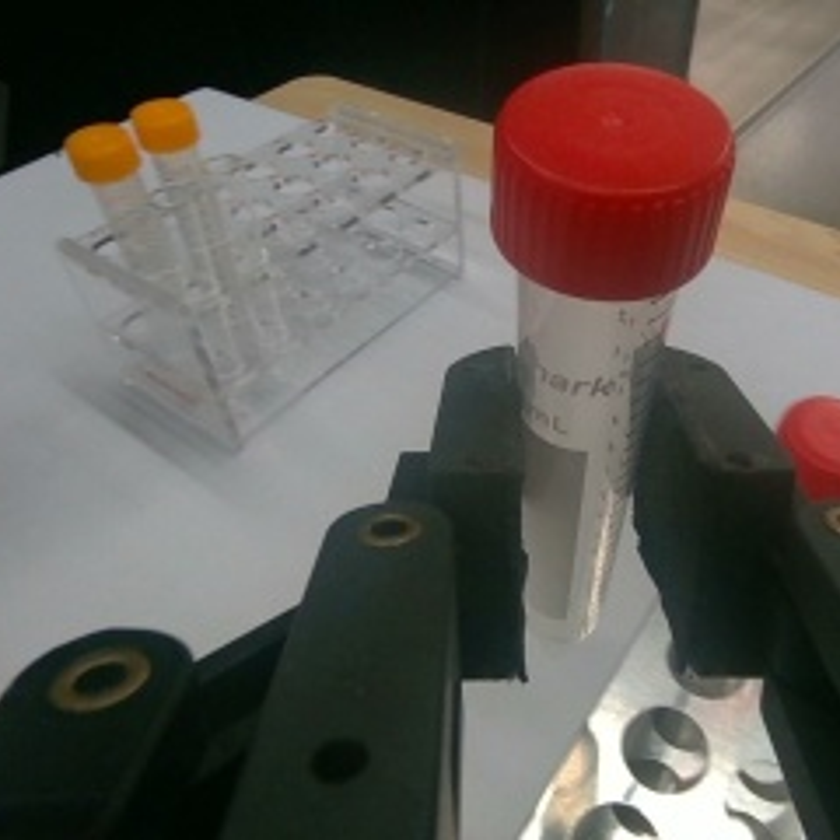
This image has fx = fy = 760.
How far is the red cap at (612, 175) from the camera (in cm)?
6.5
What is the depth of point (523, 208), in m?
0.063
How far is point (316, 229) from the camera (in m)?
0.308
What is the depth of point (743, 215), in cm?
48.5
